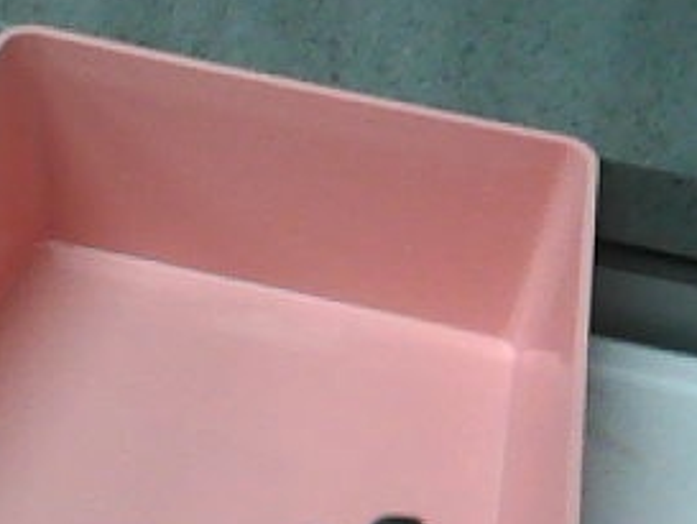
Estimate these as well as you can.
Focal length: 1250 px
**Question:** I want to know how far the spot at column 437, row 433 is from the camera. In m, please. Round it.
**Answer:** 0.50 m

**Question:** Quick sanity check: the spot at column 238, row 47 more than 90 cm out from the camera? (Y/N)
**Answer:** N

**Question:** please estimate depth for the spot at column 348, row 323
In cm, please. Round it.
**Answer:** 54 cm

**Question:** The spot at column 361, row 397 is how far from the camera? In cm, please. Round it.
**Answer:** 50 cm

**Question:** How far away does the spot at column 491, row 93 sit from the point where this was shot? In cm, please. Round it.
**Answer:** 53 cm

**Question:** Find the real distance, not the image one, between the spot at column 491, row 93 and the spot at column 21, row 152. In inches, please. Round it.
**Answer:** 8 in

